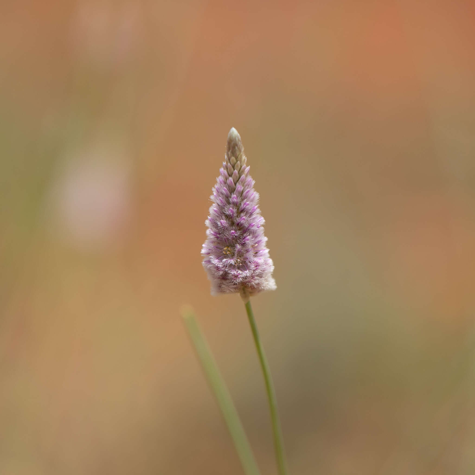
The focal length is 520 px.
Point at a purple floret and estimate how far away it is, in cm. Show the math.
Position in the image: (235, 230)
Edges: (231, 129), (240, 291)
Apparent span = sqrt((240 - 231)^2 + (291 - 129)^2) = 162 px
Actual span: about 3.9 cm
Distance from the camera = focal length * actual span / apparent span = 520 * 3.9 / 162 = 12.5 cm
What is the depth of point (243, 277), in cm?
12.1
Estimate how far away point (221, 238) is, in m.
0.125
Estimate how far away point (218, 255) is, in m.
0.125
